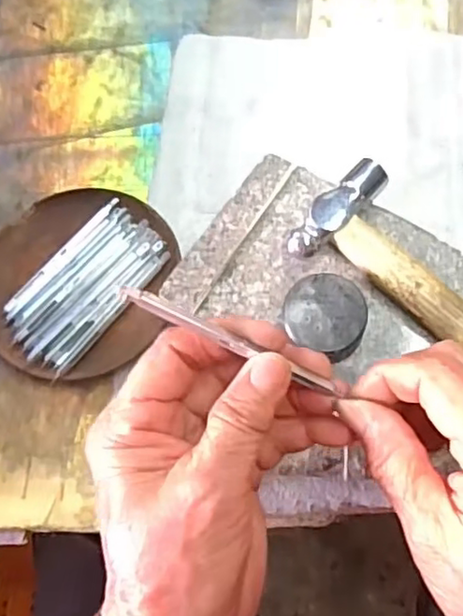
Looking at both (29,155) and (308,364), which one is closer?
(308,364)

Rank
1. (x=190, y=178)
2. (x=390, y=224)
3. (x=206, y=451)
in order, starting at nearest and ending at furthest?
(x=206, y=451) < (x=390, y=224) < (x=190, y=178)

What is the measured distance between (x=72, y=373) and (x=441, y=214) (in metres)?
0.24

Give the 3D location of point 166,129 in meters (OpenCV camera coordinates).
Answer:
(-0.043, -0.118, 0.419)

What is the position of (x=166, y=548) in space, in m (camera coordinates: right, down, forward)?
(-0.021, 0.077, 0.215)

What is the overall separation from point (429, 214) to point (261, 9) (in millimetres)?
202

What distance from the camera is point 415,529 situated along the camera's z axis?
0.729 feet

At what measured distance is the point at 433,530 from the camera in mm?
218

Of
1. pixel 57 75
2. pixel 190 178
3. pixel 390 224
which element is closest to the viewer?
pixel 390 224

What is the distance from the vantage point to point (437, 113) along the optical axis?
1.307 ft

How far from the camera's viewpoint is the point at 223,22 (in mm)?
452

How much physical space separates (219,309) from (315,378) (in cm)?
8.2

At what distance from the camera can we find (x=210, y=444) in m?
0.23

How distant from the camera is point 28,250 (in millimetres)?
395

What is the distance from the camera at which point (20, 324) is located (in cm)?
37.4

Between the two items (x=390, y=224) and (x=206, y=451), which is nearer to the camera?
(x=206, y=451)

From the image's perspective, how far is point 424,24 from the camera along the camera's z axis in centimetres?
42.9

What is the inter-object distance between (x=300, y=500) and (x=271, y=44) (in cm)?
29.8

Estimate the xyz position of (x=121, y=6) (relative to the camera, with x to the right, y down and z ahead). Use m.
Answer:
(-0.081, -0.221, 0.459)

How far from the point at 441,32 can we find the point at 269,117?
0.14 metres

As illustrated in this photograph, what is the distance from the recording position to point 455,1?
0.44m

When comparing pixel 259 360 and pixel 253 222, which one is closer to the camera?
pixel 259 360
